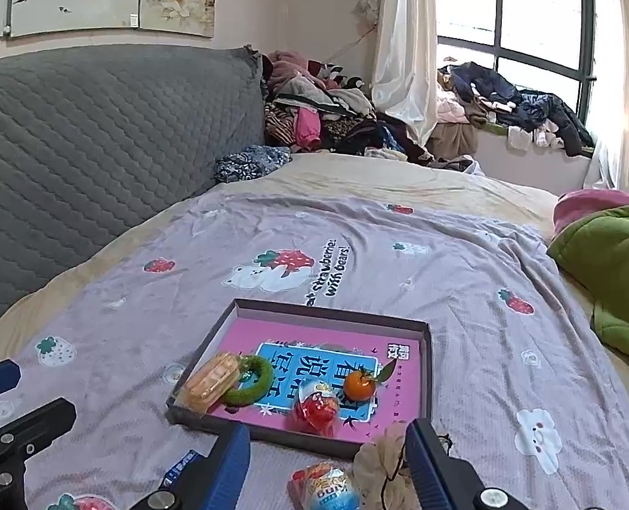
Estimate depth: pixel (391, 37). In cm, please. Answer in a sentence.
Pixel (391, 37) is at a depth of 218.1cm.

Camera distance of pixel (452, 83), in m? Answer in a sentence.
The camera is separated from pixel (452, 83) by 2.511m.

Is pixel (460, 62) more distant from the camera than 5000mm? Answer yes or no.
No.

